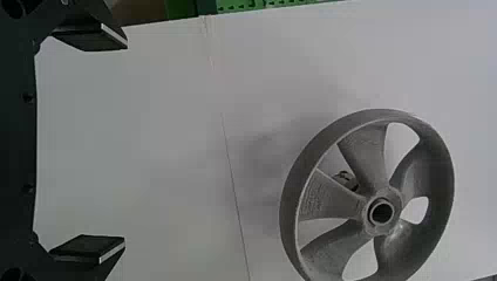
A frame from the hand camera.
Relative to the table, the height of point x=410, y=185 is 8.7 centimeters.
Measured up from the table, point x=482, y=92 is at 0.0 centimeters.
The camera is 42.2 centimeters above the table.
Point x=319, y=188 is 10.9 centimeters above the table.
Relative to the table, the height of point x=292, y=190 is 12.4 centimeters.
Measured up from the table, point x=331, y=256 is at 9.9 centimeters.
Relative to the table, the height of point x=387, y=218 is 11.6 centimeters.
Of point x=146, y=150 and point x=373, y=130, point x=373, y=130 is higher.
